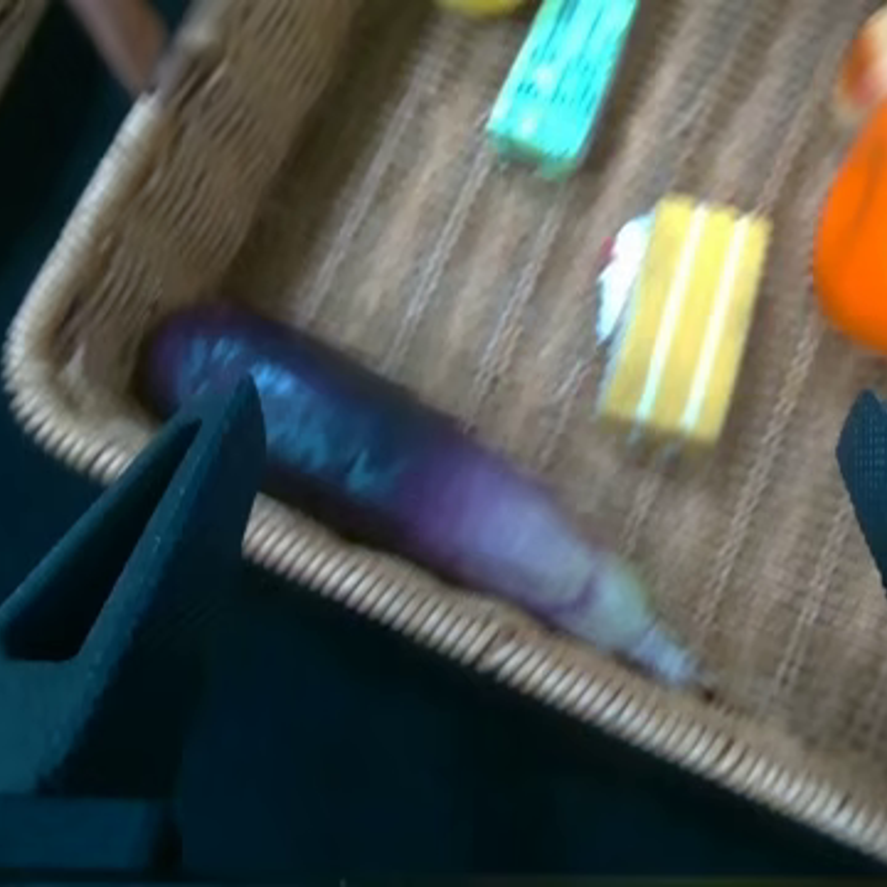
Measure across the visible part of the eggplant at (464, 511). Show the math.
True span ~ 15.3 cm
Opposite edges: (151, 337), (657, 618)
Span in pixels = sqrt((657 - 151)**2 + (618 - 337)**2) = 579 px
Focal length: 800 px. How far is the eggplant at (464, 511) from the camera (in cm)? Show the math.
Distance = focal length * true span / span in pixels = 800 * 15.3 / 579 = 21.1 cm
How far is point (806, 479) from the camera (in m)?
0.240
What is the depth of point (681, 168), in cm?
25.1
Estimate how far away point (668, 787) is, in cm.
23.3
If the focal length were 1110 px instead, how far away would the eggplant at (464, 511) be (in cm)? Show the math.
Distance = focal length * true span / span in pixels = 1110 * 15.3 / 579 = 29.3 cm
